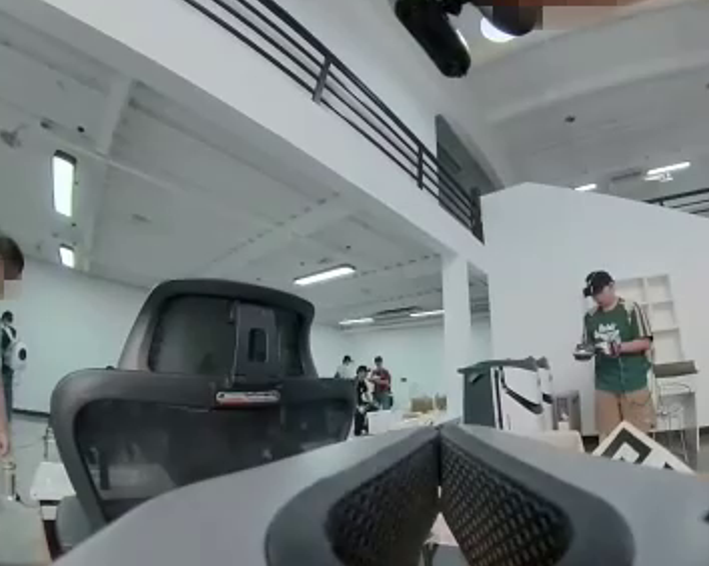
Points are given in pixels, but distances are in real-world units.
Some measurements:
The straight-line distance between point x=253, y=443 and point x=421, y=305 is 491 cm.
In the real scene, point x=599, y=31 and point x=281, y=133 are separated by 379 cm, point to point.
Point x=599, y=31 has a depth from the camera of 215 cm.
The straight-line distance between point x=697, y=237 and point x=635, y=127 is 229 cm.
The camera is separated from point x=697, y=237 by 190 cm.
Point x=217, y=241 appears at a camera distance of 362 cm.
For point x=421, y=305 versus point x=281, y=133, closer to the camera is point x=281, y=133.
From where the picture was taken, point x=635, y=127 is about 300 cm away.
